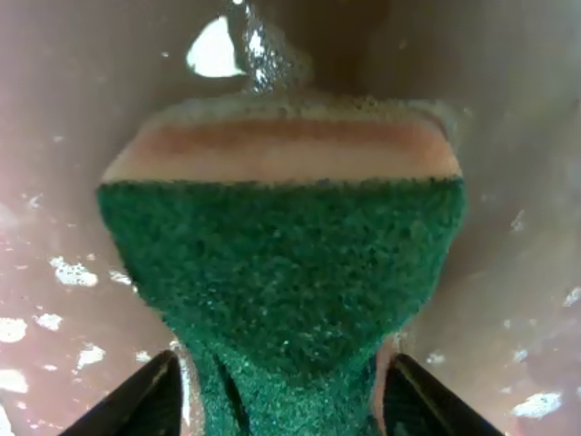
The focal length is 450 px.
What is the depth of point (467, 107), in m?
0.081
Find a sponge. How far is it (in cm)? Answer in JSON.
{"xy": [282, 195], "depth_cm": 6.8}
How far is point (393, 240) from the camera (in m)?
0.071
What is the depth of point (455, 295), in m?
0.102
